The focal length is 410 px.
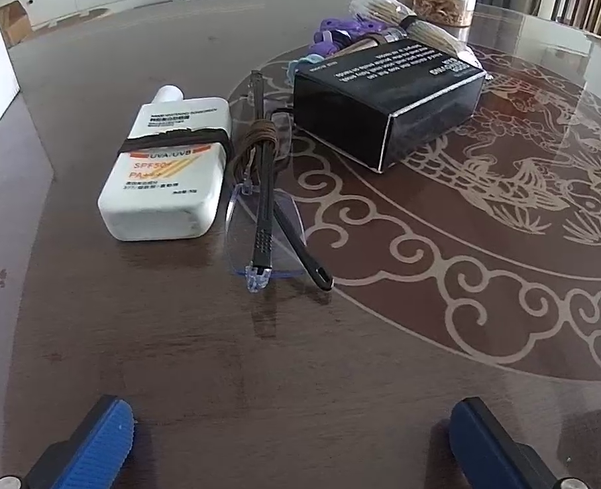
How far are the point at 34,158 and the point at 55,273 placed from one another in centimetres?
10.4

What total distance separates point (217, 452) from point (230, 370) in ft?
0.087

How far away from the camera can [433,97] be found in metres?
0.176

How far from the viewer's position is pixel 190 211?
147 mm

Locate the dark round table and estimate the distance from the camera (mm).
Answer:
(179, 359), 124 mm

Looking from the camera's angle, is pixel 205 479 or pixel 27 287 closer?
pixel 205 479

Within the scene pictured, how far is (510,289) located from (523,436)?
0.059 metres

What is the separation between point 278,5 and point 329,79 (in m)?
0.281

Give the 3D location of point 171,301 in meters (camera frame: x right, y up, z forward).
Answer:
(-0.046, -0.020, 0.138)

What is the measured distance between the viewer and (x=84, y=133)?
217 millimetres

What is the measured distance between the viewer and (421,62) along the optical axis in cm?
20.3

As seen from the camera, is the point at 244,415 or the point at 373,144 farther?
the point at 373,144

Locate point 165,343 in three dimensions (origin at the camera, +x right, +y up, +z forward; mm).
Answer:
(-45, -32, 127)

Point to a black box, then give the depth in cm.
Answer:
[383, 107], 16.3 cm

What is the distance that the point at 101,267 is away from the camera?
148 mm

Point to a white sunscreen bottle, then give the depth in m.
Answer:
(164, 174), 0.159 m

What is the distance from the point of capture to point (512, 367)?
123mm

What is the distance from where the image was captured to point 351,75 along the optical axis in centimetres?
18.3

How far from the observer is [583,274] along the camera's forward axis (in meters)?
0.151

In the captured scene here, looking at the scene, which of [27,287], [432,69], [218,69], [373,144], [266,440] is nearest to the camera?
[266,440]
